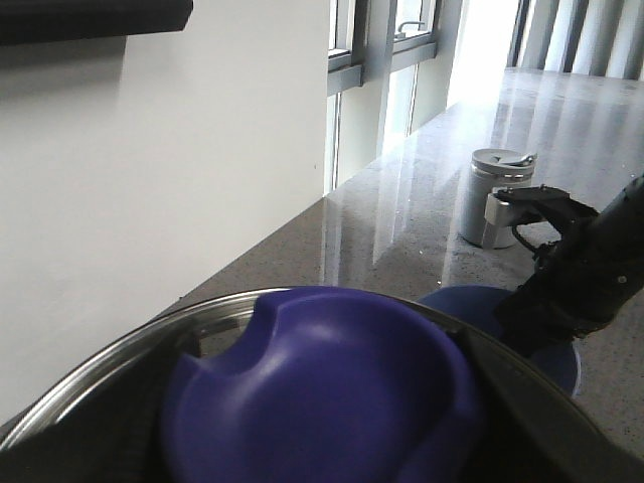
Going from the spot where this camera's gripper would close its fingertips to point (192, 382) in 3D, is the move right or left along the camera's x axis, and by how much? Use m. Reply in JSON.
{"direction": "left", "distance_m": 0.023}

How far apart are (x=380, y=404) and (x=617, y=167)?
1138mm

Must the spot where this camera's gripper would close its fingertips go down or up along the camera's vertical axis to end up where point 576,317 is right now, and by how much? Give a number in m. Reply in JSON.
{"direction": "down", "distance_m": 0.043}

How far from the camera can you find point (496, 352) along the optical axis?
0.329 ft

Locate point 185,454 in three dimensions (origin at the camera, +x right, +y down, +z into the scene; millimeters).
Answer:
(-22, 37, 79)

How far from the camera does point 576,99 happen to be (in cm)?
164.9

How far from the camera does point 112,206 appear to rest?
450 millimetres

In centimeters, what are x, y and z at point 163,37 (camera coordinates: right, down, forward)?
(-14.4, -16.6, 45.2)

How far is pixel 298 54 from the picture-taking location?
66.5cm

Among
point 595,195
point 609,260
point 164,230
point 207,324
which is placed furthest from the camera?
point 595,195

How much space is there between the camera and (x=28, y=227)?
0.383 m

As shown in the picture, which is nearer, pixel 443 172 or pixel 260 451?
pixel 260 451

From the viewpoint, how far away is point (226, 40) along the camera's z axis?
20.90 inches

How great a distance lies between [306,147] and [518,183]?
0.307 m

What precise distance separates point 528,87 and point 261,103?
1.478 m

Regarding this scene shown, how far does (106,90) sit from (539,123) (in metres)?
1.223

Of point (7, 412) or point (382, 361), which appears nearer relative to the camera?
point (382, 361)

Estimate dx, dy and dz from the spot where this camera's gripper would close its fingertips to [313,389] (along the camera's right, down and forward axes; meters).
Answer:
(-0.001, -0.001, -0.022)

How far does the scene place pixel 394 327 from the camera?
10.2 cm

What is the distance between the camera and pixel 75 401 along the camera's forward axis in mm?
78

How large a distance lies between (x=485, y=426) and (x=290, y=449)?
35 millimetres

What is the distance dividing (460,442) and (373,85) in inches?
63.40

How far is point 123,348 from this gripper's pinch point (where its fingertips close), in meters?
0.112

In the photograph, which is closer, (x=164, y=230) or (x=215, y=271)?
(x=164, y=230)

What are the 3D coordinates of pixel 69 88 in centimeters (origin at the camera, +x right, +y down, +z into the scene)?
(-19.4, -10.2, 38.5)

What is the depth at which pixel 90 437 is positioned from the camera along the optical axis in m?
0.073

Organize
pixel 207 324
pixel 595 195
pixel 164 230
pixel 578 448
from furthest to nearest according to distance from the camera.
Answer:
1. pixel 595 195
2. pixel 164 230
3. pixel 207 324
4. pixel 578 448
